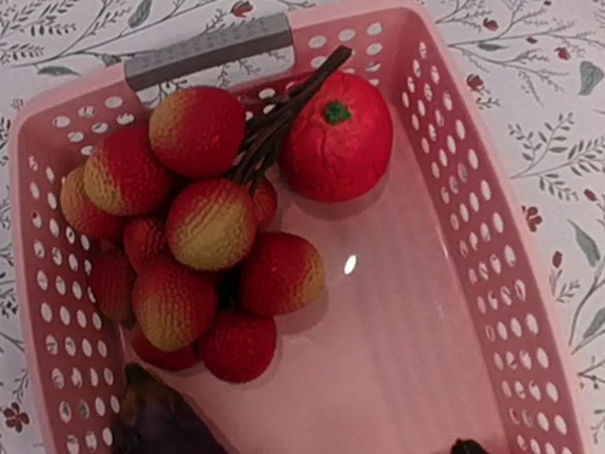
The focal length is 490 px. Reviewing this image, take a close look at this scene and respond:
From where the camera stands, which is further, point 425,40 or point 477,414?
point 477,414

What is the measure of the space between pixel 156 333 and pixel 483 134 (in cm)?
15.5

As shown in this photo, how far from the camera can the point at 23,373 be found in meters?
0.254

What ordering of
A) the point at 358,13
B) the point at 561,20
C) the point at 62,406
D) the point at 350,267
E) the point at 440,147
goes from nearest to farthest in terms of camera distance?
1. the point at 62,406
2. the point at 358,13
3. the point at 440,147
4. the point at 350,267
5. the point at 561,20

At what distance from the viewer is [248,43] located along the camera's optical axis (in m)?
0.209

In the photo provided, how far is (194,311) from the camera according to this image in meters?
0.189

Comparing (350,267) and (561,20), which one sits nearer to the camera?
(350,267)

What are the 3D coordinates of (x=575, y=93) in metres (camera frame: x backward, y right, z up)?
(-0.284, 0.184, 0.089)

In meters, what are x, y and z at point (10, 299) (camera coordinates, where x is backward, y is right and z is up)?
(-0.267, -0.183, -0.046)

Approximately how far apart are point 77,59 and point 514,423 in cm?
35.9

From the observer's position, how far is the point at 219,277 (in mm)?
207

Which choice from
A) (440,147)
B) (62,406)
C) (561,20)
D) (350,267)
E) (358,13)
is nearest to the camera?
(62,406)

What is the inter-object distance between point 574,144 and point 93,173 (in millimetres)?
275

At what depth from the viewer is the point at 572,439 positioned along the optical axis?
0.160 metres

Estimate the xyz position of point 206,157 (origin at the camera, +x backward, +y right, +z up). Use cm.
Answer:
(-18.3, -3.7, 2.6)

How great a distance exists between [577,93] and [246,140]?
8.99 inches

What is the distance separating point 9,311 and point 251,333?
17.0 centimetres

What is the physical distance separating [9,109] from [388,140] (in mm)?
270

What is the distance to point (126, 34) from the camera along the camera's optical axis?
0.314 metres

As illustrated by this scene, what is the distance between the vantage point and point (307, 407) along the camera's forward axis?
239 mm

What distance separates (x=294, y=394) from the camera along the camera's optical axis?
0.241 metres

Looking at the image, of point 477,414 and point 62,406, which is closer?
point 62,406

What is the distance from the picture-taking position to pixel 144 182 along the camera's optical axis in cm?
18.8
